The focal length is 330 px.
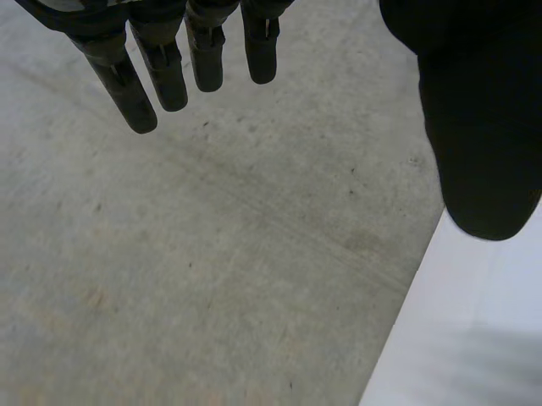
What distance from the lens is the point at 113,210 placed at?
20.42 inches

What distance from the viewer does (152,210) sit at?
0.524 m

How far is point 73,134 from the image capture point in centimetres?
54.4

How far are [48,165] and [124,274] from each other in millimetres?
218

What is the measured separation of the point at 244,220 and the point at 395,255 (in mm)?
251

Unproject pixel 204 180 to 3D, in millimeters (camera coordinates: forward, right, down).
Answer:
(543, -110, -41)

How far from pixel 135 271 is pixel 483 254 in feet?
1.595

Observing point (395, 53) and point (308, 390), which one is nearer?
point (308, 390)

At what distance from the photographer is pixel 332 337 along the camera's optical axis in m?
0.501

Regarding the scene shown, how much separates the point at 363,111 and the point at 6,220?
0.610 meters

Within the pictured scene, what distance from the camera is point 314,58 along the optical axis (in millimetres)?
617

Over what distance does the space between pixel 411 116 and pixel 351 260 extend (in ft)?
0.956

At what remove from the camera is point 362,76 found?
0.616 m

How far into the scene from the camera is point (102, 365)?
46.5 cm

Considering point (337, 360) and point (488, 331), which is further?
point (337, 360)

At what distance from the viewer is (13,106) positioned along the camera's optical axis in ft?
1.795

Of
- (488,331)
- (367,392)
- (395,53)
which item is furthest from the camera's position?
(395,53)

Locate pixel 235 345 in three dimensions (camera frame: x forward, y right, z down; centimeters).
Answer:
(48.6, -5.4, 20.6)

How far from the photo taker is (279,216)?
0.539 metres

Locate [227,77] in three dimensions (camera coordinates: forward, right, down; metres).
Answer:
(0.593, -0.079, -0.230)

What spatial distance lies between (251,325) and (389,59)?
21.31 inches

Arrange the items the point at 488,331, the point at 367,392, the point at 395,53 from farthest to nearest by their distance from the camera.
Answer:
1. the point at 395,53
2. the point at 367,392
3. the point at 488,331

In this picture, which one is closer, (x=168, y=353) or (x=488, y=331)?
(x=488, y=331)
